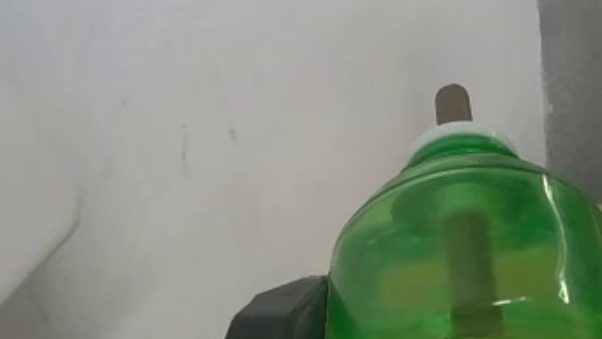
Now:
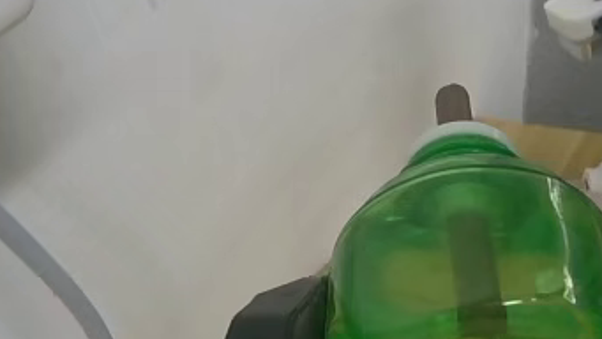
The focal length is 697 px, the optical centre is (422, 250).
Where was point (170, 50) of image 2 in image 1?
[207, 211]
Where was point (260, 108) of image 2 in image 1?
[297, 246]
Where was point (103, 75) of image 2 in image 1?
[146, 252]
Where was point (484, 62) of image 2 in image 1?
hidden
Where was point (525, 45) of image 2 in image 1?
[541, 121]
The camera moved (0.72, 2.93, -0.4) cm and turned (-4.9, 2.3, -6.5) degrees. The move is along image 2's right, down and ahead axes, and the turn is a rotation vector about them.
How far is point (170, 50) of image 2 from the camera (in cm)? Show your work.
Same point in image 1: (207, 211)
Lens distortion: small
With the camera's turn undone = (207, 211) rotated by (4.9, -2.3, 6.5) degrees = (183, 124)
Shift in y = 124 - 50 = 74 px
Pixels from centre = 124 - 250 = -126 px
Depth = (focal length * move down - pixels from centre * move ahead) / shift = (697 * 2.93 - (-126) * (-0.4)) / 74 = (2042.21 - 50.4) / 74 = 1991.81 / 74 = 26.9 cm
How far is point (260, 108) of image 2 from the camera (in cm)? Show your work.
Same point in image 1: (297, 246)
Lens distortion: small
With the camera's turn undone = (297, 246) rotated by (4.9, -2.3, 6.5) degrees = (272, 170)
Shift in y = 170 - 108 = 62 px
Pixels from centre = 170 - 250 = -80 px
Depth = (focal length * move down - pixels from centre * move ahead) / shift = (697 * 2.93 - (-80) * (-0.4)) / 62 = (2042.21 - 32) / 62 = 2010.21 / 62 = 32.4 cm
